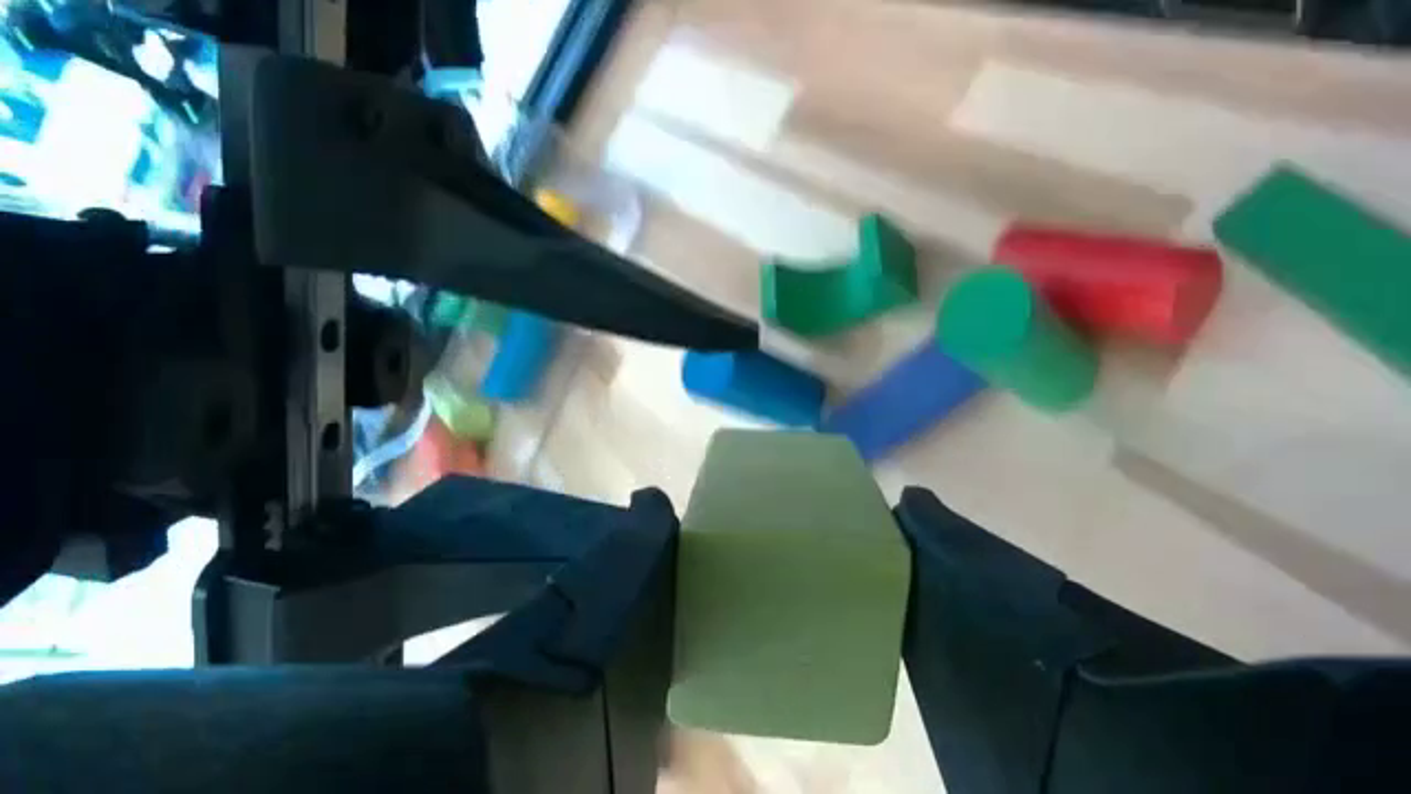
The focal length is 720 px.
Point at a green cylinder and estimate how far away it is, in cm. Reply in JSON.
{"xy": [1002, 331], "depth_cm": 20.0}
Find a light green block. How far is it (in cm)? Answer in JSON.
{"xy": [796, 559], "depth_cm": 8.8}
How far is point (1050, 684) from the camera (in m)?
0.06
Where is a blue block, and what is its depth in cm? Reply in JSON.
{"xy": [746, 382], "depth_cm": 27.7}
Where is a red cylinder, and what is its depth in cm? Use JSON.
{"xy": [1125, 285], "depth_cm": 21.1}
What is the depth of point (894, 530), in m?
0.09
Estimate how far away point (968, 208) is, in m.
0.29
